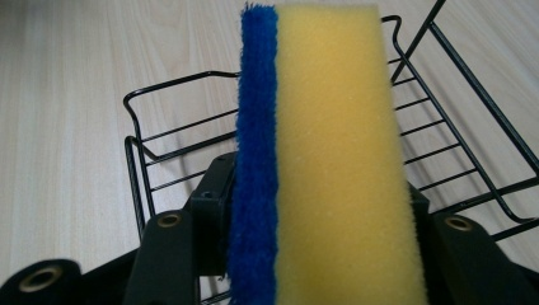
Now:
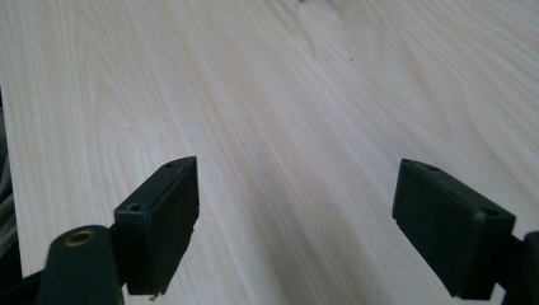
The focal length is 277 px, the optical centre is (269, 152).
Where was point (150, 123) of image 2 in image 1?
out of view
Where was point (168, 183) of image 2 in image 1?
on the gripper
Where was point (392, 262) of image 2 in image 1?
out of view
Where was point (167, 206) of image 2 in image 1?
on the gripper
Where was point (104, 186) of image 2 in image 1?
out of view
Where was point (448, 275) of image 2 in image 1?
on the gripper
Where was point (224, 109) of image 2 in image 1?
out of view
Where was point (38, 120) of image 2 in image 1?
out of view
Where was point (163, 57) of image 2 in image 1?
out of view
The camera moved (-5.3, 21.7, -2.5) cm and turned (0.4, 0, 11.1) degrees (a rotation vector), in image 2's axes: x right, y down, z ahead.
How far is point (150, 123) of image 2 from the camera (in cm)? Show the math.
Same point in image 1: out of view, so can't triangulate
Depth: about 17.5 cm
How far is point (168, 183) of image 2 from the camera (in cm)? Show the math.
Same point in image 1: it moves with the camera, so can't triangulate
Depth: about 7.7 cm
